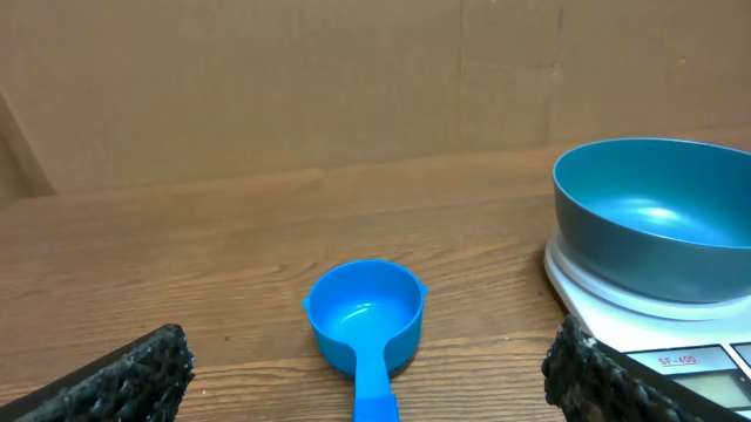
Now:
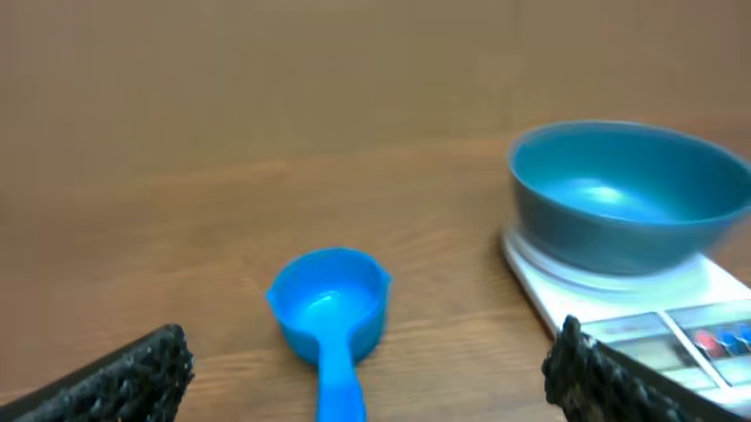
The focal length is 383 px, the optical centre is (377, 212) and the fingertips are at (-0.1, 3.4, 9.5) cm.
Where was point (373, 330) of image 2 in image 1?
[409, 345]
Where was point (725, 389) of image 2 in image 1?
out of view
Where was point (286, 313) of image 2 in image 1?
[322, 323]
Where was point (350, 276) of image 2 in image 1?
[386, 288]
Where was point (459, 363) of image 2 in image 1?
[497, 386]
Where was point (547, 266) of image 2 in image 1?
[593, 287]
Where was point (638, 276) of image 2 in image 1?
[698, 304]
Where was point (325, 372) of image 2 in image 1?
[361, 385]
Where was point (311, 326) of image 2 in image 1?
[347, 337]
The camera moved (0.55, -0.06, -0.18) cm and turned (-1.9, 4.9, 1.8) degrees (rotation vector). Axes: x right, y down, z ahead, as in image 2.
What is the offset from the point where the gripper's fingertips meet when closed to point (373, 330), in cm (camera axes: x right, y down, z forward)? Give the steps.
Same point in image 1: (409, 345)
Lens distortion: small
Corrected for the turn = (409, 345) rotated by (1.9, -4.9, -1.8) degrees = (380, 330)
Disparity in x = 380 - 373 = 7 px, too small to triangulate
Depth: about 27.5 cm
Right of the camera = (x - centre x) * depth / focal length = (373 - 377) * 27.5 / 383 = -0.3 cm
Down from the camera = (y - centre y) * depth / focal length = (330 - 212) * 27.5 / 383 = 8.5 cm
Offset = (right, down, depth) - fingertips = (-0.3, 8.5, 27.5) - (-0.1, 3.4, 9.5) = (-0.2, 5.1, 18.0) cm
Between the fingers? no
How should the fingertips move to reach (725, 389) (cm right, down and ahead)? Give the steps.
Same point in image 1: out of view, so can't triangulate
Depth: about 23.2 cm
Right of the camera: about 21.4 cm
Down from the camera: about 10.9 cm
Offset = (right, down, depth) - fingertips = (21.4, 10.9, 23.2) - (-0.1, 3.4, 9.5) = (21.5, 7.5, 13.7) cm
Between the fingers? no
